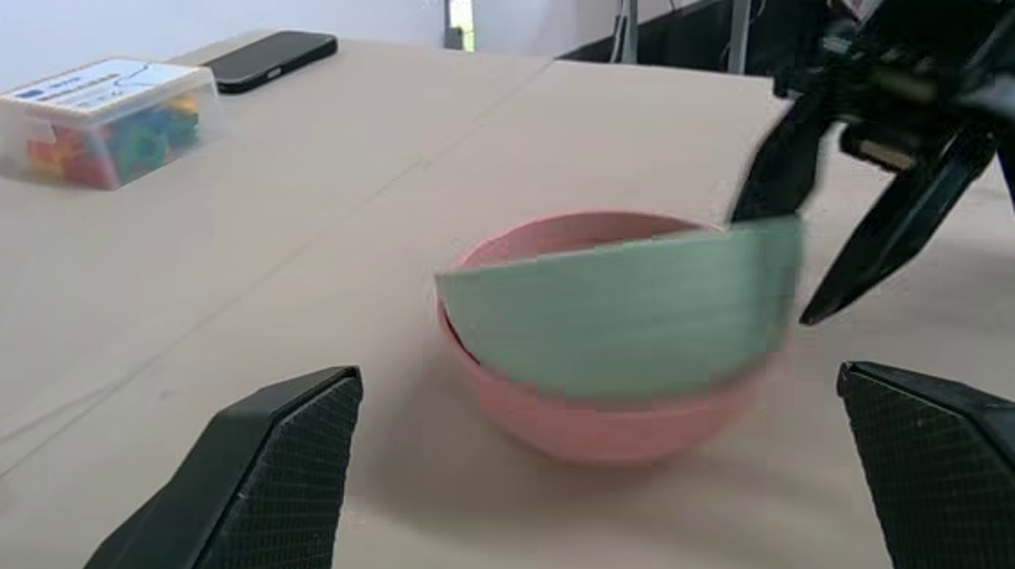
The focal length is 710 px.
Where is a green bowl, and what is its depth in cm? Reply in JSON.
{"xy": [663, 315], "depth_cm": 21.7}
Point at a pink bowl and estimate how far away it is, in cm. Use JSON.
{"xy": [605, 435], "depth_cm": 24.3}
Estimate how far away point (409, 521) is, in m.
0.256
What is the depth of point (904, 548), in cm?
8.6
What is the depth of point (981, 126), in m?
0.201
